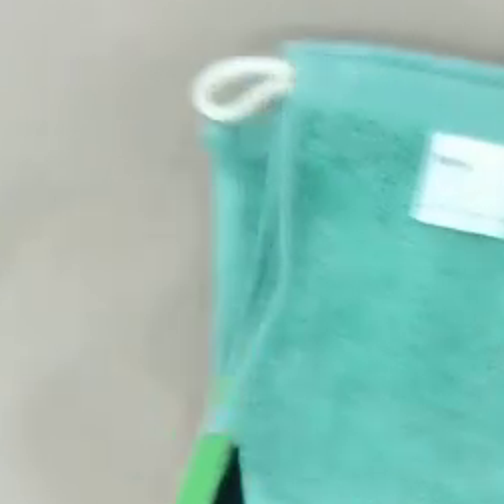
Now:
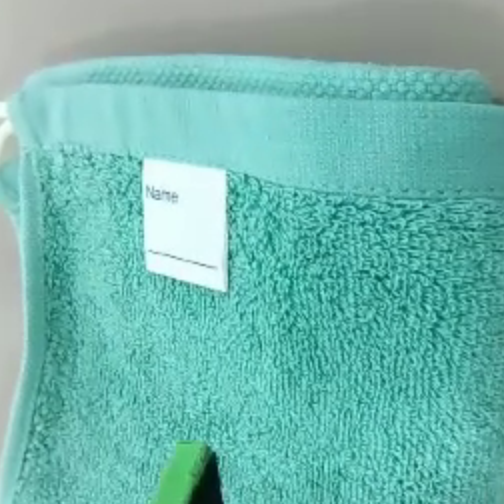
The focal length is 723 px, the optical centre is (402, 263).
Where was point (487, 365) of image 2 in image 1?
out of view
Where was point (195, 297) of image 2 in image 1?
[469, 243]
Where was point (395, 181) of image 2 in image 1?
out of view
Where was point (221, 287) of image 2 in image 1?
out of view
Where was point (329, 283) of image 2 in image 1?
out of view
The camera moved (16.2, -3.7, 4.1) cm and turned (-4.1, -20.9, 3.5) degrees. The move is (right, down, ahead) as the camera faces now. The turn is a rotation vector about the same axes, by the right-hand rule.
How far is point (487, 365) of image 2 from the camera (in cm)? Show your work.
Same point in image 1: out of view, so can't triangulate
Estimated depth ≈ 15.3 cm
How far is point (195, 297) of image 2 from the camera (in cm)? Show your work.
Same point in image 1: (469, 243)
Lens distortion: too large to triangulate
Estimated depth ≈ 18.3 cm
